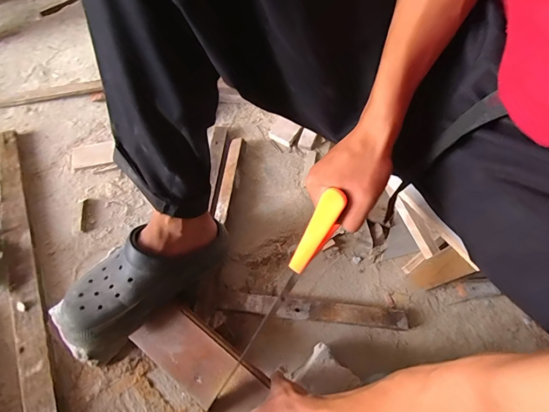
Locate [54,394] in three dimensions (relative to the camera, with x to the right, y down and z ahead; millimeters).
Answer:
(-351, 301, 528)

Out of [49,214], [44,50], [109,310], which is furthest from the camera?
[44,50]

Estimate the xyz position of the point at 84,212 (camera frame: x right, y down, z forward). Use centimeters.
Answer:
(-38.6, 1.4, 67.3)

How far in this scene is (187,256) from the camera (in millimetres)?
517

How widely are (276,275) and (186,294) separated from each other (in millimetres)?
171

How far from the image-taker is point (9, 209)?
669mm

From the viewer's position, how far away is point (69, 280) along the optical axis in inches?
24.64

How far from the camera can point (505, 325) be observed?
0.60m

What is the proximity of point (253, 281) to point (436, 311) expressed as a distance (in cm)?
34.2

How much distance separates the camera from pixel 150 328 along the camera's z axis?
20.06 inches

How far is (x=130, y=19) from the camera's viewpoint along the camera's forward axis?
28.5 cm

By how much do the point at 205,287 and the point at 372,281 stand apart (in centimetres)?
31.3

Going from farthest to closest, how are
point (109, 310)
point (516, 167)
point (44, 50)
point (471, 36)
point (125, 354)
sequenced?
1. point (44, 50)
2. point (125, 354)
3. point (109, 310)
4. point (471, 36)
5. point (516, 167)

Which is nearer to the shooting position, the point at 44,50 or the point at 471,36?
the point at 471,36

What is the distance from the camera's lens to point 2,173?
2.255ft

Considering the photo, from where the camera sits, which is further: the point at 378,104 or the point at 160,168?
the point at 160,168

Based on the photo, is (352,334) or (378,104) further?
(352,334)

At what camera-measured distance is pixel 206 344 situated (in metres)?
0.51

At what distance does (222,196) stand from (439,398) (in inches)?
19.54

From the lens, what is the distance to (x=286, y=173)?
0.73 meters

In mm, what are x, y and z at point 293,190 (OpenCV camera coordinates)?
(40, -33, 713)

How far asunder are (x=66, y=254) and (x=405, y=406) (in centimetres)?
64.5

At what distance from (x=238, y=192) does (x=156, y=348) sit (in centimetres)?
32.7
